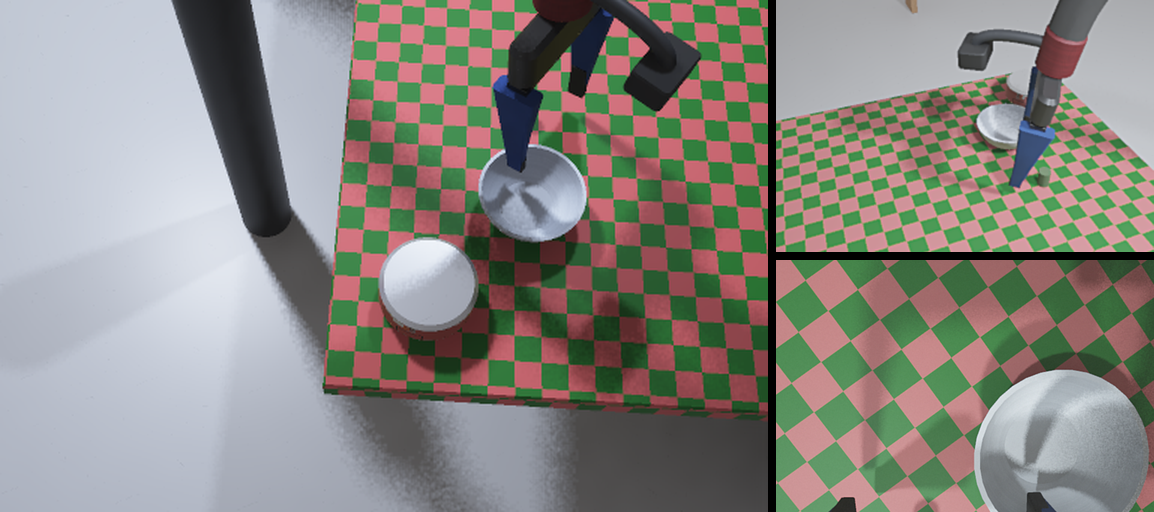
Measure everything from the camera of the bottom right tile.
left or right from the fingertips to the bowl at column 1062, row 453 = right
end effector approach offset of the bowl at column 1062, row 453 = 2.9 cm
